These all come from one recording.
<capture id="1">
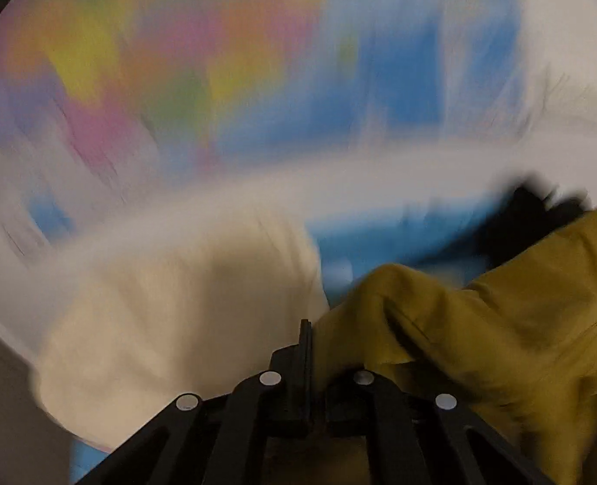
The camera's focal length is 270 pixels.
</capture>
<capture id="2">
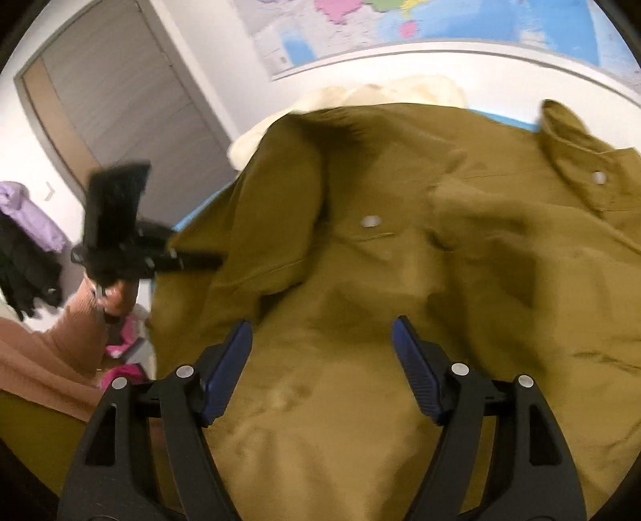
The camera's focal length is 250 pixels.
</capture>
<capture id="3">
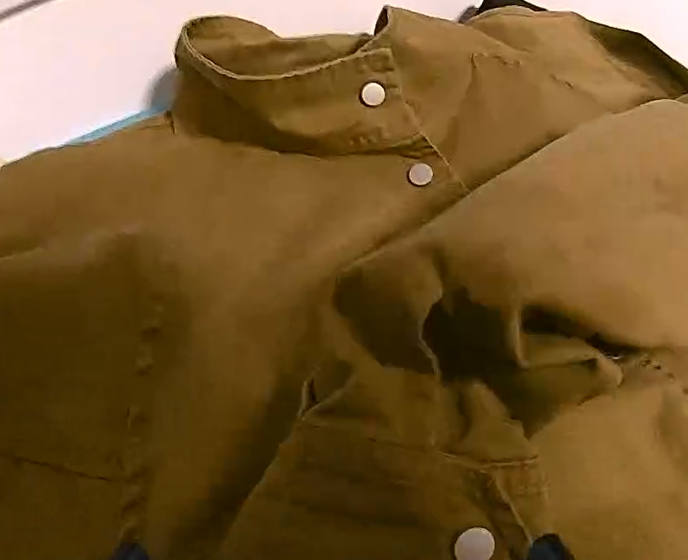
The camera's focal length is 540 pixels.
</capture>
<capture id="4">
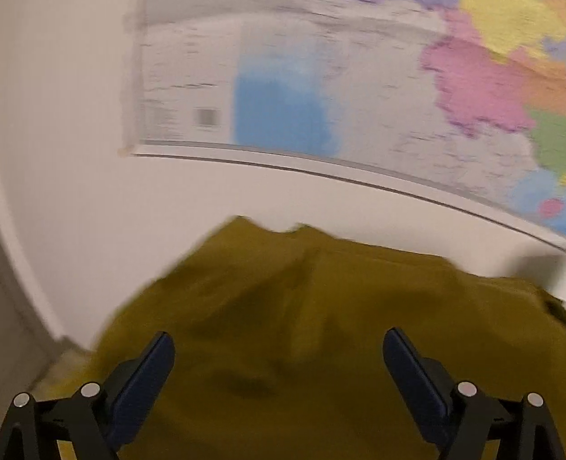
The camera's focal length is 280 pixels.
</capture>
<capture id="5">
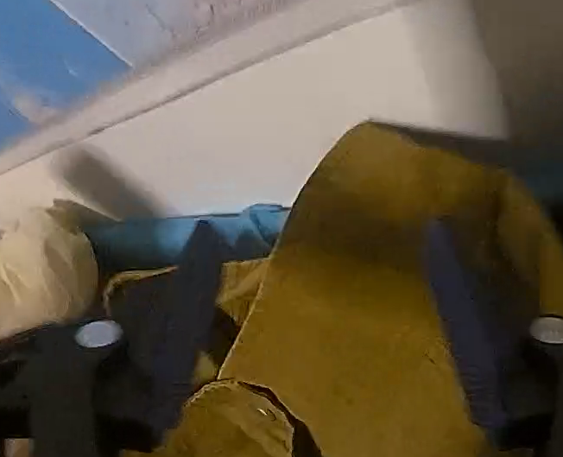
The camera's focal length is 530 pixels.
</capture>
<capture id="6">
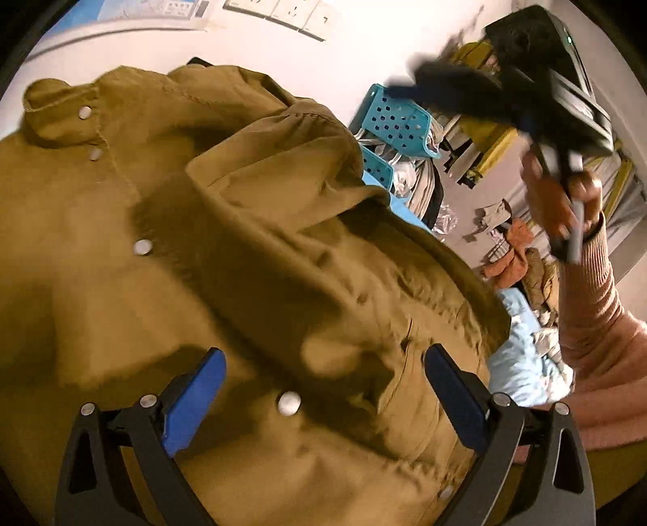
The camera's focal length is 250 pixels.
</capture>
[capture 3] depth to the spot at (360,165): 25.8 cm
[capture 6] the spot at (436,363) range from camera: 9.7 cm
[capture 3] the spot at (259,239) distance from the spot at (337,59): 10.5 cm
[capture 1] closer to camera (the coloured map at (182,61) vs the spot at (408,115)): the coloured map at (182,61)
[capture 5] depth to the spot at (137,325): 9.4 cm
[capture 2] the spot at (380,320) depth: 17.1 cm
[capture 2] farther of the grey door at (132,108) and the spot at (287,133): the grey door at (132,108)
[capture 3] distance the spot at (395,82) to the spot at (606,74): 14.5 cm
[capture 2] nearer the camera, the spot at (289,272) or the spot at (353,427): the spot at (353,427)
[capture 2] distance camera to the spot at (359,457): 11.4 cm
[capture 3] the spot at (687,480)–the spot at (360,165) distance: 19.7 cm
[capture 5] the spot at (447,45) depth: 15.3 cm
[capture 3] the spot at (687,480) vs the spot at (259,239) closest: the spot at (687,480)
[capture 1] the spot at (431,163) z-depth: 25.5 cm
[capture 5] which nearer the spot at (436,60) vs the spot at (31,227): the spot at (436,60)
